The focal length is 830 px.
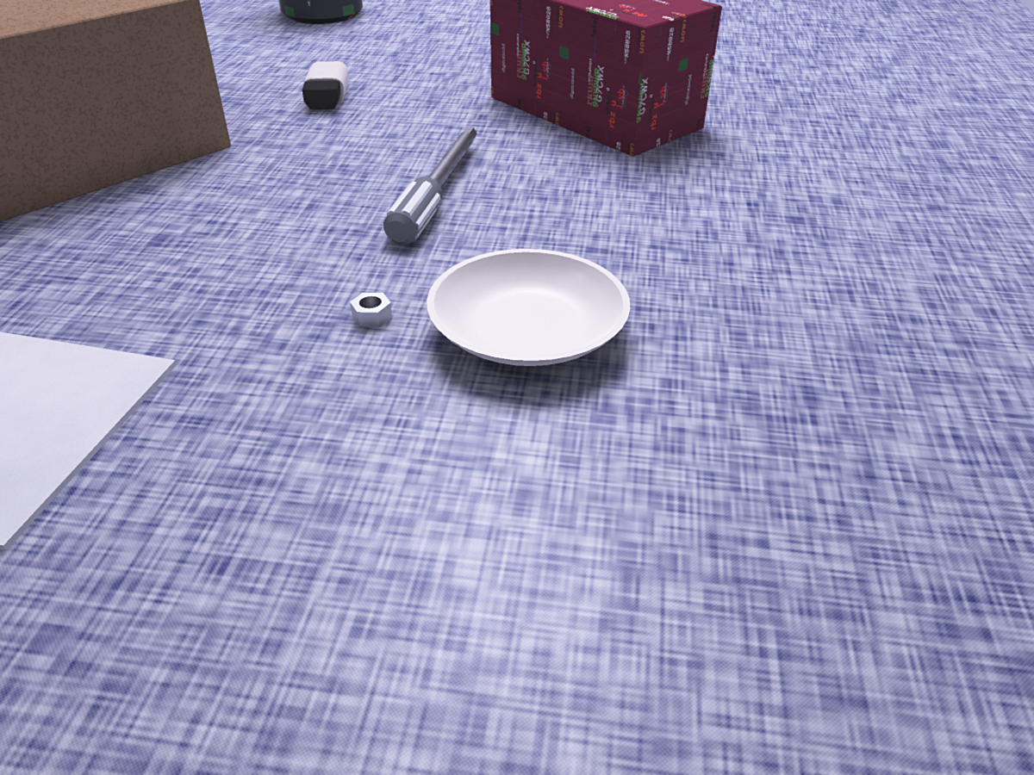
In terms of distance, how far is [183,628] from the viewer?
0.25 m

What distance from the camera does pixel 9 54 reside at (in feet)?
1.38

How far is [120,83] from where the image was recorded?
1.533 feet

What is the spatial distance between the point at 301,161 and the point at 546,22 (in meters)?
0.18

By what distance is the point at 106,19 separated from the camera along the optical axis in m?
0.45

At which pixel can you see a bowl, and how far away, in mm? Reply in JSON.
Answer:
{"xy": [528, 306], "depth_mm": 386}

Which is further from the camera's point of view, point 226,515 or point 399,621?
point 226,515

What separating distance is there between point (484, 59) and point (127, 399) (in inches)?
17.80

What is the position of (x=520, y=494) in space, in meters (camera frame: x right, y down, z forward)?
(0.001, 0.038, 0.298)

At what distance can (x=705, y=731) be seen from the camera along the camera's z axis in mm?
229

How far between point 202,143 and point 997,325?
45.6 centimetres

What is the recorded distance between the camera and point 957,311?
1.286 feet

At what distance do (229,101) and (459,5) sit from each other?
29.8 cm

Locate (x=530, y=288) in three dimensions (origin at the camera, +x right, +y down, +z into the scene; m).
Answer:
(0.006, -0.047, 0.397)

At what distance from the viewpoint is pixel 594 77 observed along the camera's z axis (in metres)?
0.52

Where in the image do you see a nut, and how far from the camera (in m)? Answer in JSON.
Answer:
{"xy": [370, 309], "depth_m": 0.375}

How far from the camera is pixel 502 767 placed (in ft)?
0.72

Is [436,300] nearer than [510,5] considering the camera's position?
Yes

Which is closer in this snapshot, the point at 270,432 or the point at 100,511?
the point at 100,511
